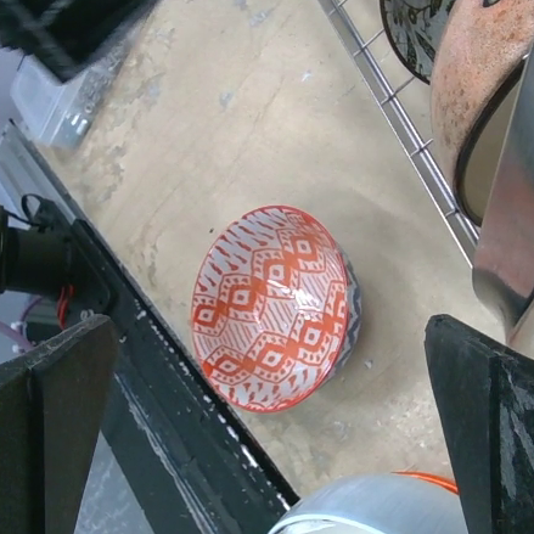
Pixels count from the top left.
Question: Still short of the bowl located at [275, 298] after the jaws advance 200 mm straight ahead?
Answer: no

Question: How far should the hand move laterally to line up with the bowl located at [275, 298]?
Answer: right: 1 mm

